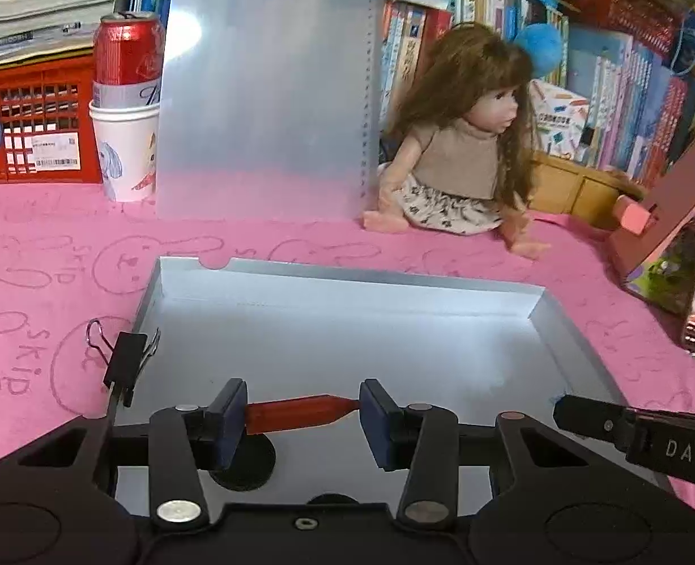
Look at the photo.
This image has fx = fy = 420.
The estimated depth of the white tray @ (575, 338) from the camera is eleven inches.
The depth of the surface at (195, 72) is fourteen inches.
The Euclidean distance from the white tray @ (575, 338) to the surface at (244, 186) measures twelve inches.
